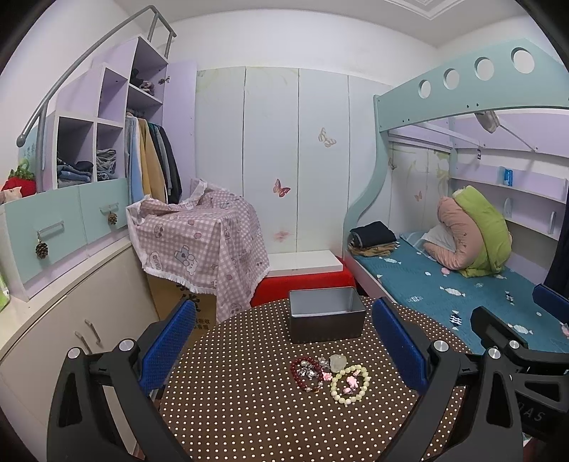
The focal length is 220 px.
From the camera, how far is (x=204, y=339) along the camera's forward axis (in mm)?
394

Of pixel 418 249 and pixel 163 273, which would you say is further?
pixel 418 249

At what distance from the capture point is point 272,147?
1.503 m

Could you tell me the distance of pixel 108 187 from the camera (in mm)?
746

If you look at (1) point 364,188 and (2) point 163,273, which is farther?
(1) point 364,188

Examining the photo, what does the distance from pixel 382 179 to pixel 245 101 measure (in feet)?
4.036

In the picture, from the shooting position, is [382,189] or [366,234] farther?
[382,189]

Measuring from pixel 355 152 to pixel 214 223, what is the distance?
1.250 metres

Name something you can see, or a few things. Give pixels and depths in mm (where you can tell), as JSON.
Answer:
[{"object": "dark red bead bracelet", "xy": [307, 370]}, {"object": "round tabletop", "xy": [249, 409], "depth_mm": 248}, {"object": "pale translucent stone", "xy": [337, 361], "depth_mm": 331}, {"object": "grey metal box", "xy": [326, 315], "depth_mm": 374}, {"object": "cream bead bracelet", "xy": [350, 383]}]

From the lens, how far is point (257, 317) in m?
0.476

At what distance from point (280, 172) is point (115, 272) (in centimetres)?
125.3

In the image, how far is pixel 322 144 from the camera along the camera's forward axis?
152.9cm

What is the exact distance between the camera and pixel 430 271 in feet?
3.977

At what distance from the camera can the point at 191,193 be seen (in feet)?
4.687

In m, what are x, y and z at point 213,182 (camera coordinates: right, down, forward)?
(-0.524, -0.409, 1.521)

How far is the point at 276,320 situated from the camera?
18.38 inches

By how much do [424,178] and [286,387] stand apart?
2.034 metres

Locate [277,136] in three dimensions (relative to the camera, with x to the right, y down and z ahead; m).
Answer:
(-0.060, -0.740, 1.480)
